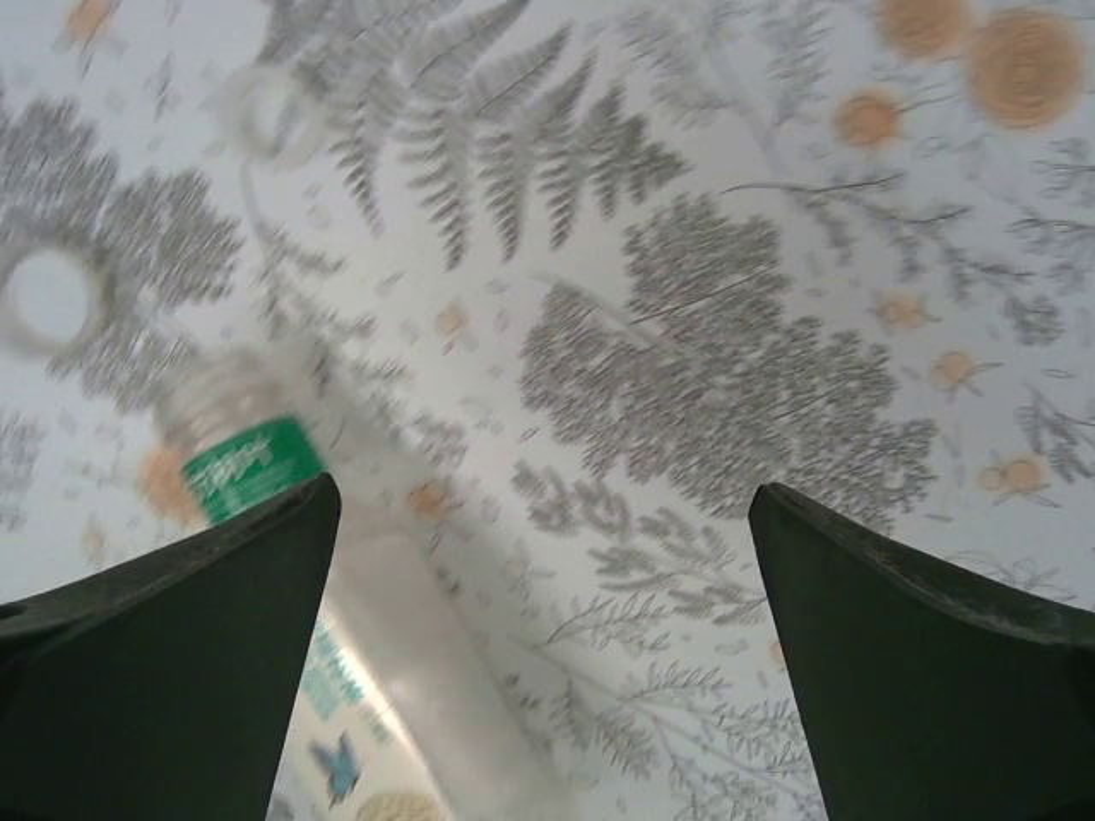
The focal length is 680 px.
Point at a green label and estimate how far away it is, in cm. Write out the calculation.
Location: (264, 460)
Edges: (196, 495), (307, 439)
Span in the image = √((307 - 196)² + (495 - 439)²) = 124 px
Real span ≈ 3.8 cm
Distance from the camera = focal length · real span / span in the image = 680 · 3.8 / 124 = 20.8 cm
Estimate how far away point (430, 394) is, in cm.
24.4
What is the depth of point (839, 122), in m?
0.23
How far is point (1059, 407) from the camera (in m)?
0.24
